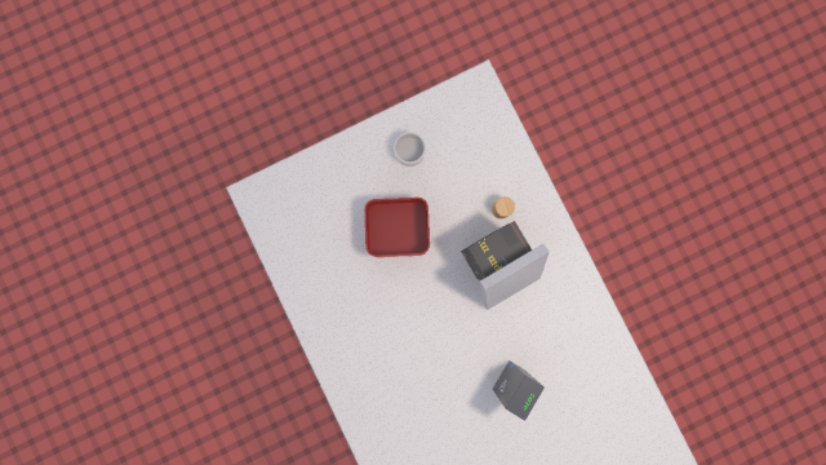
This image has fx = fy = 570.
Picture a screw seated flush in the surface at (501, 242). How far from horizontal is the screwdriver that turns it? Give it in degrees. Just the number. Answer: 90
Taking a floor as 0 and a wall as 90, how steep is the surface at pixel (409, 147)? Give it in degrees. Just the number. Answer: 0
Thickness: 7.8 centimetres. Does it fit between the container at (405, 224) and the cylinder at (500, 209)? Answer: Yes
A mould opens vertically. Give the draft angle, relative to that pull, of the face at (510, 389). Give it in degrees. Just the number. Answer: 1
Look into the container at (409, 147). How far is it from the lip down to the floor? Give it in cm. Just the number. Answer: 2.9
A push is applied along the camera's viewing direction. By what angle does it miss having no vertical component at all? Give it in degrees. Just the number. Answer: 86
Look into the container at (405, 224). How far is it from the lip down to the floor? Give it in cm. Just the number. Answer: 5.1
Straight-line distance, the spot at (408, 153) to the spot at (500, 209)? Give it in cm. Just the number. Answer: 19.2
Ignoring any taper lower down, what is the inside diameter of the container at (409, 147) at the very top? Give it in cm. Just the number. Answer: 4.9
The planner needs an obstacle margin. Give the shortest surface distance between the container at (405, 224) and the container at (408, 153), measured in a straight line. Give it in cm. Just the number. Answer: 6.1
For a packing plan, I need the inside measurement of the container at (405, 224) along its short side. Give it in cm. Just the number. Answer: 9.0
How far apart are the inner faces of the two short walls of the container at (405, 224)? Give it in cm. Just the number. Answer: 10.1
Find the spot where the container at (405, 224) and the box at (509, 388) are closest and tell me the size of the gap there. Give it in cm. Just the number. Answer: 23.4
